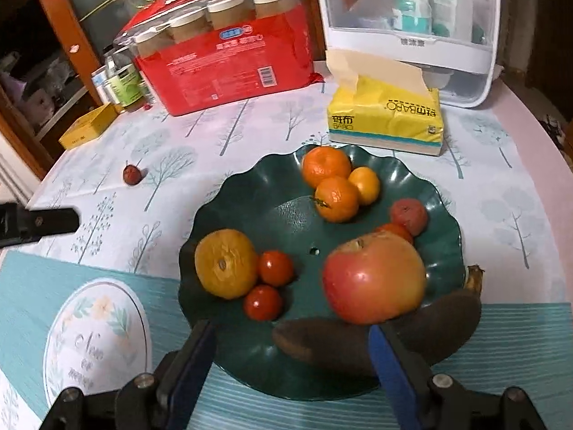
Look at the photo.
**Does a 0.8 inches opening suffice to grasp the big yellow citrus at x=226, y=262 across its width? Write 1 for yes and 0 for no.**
0

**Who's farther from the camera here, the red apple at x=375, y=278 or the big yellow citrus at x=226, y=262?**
The big yellow citrus, I'd say.

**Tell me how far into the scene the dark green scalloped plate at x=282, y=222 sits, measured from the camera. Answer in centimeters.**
26.2 centimeters or so.

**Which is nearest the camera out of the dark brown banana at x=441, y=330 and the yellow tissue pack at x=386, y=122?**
The dark brown banana is in front.

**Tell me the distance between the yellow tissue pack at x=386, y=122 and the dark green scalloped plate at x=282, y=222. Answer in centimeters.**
It's about 16.0 centimeters.

